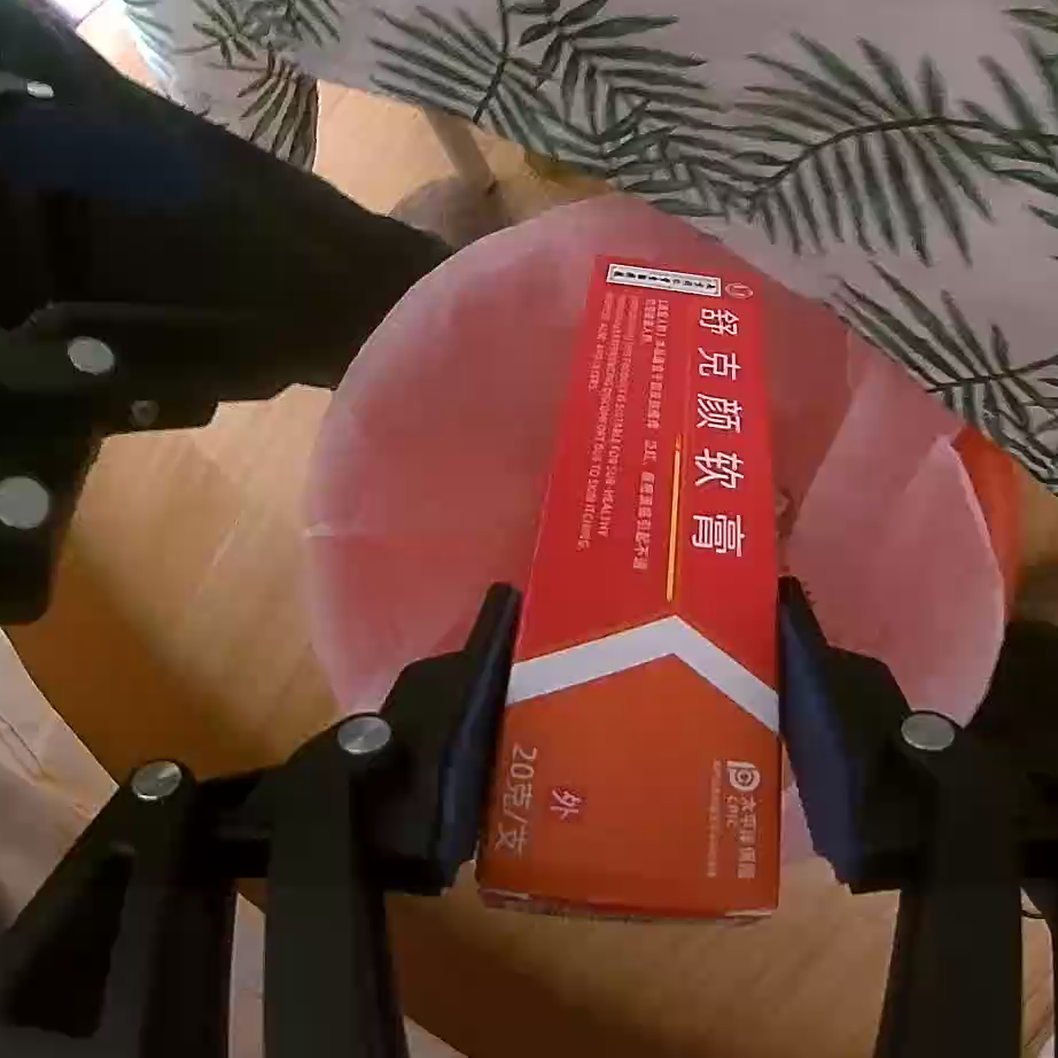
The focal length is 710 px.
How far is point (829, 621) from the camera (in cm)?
37.3
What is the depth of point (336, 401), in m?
0.299
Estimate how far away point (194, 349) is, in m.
0.092
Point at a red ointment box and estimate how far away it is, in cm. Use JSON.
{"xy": [667, 494], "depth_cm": 12.0}
